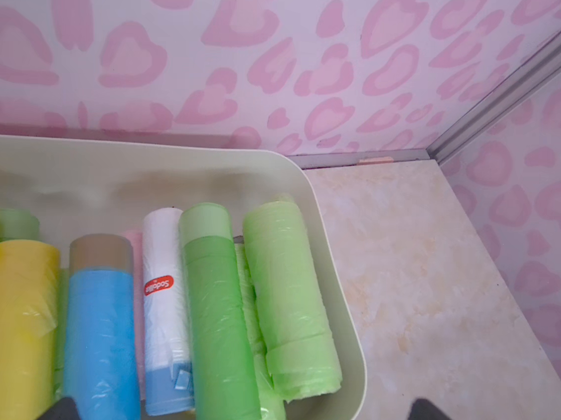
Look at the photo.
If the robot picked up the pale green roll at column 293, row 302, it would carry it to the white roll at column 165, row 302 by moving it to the left in the frame.
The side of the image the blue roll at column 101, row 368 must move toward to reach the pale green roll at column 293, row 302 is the right.
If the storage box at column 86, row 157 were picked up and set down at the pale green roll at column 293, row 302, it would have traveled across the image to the right.
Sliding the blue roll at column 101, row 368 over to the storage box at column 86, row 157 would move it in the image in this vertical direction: up.
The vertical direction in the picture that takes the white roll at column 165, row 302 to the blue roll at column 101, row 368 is down.
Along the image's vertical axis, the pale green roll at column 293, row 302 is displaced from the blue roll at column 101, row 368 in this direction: up.
